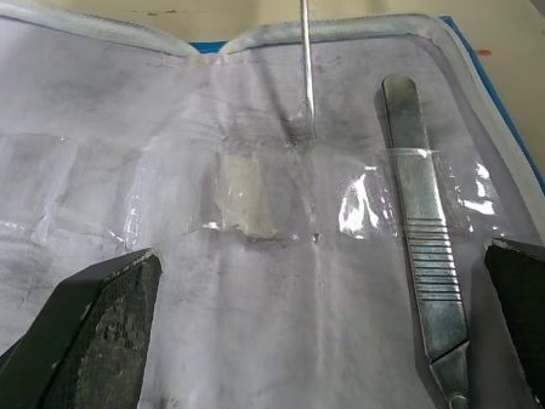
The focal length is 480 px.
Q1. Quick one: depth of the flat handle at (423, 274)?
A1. 10.3 cm

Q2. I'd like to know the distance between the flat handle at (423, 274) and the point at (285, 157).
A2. 4.9 cm

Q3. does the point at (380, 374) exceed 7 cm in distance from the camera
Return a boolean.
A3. true

